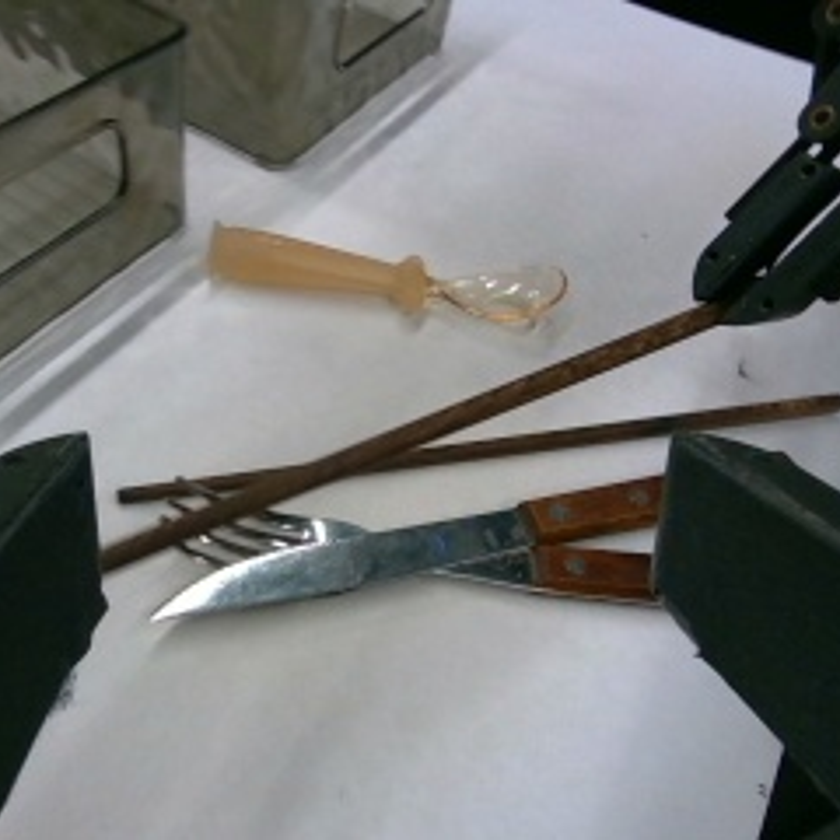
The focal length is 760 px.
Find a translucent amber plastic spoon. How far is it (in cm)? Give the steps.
Pixel: (260, 257)
Edges: (213, 255), (560, 300)
Span in pixels = sqrt((560 - 213)^2 + (300 - 255)^2) = 350 px
Physical span ≈ 12.4 cm
Distance from the camera = focal length * physical span / span in pixels = 760 * 12.4 / 350 = 26.9 cm
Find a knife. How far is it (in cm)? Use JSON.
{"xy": [502, 547], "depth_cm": 21.5}
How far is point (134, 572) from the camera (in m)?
0.208
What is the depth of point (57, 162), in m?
0.305
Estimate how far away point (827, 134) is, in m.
0.174
